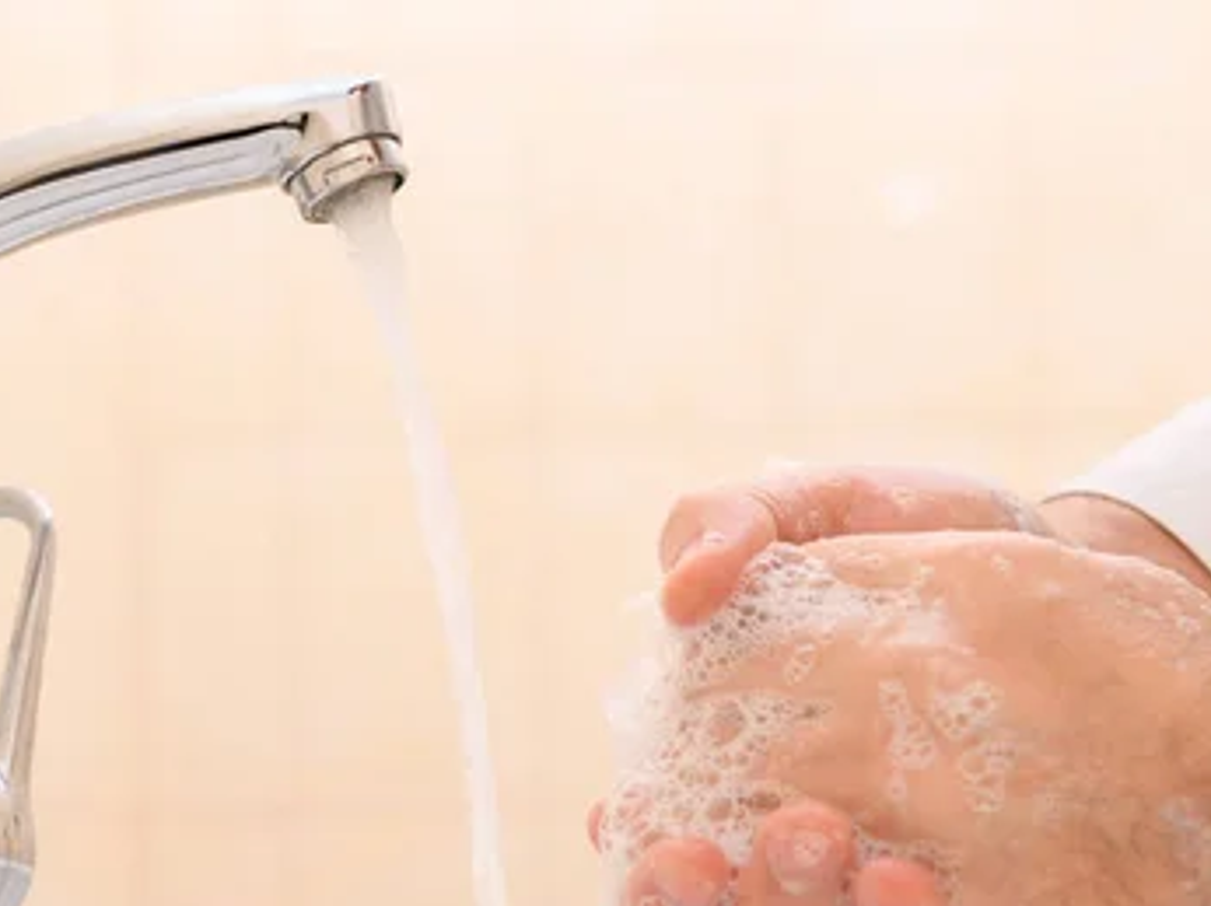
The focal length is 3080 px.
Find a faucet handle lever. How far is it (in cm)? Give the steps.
Position in the image: (22, 634)
Opposite edges: (5, 487), (15, 799)
Span in the image = √((15 - 5)² + (799 - 487)²) = 312 px
Physical span ≈ 6.4 cm
Depth = focal length · physical span / span in the image = 3080 · 6.4 / 312 = 63.2 cm
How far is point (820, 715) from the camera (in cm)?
51.3
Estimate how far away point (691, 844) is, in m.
0.514
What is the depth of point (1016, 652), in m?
0.493
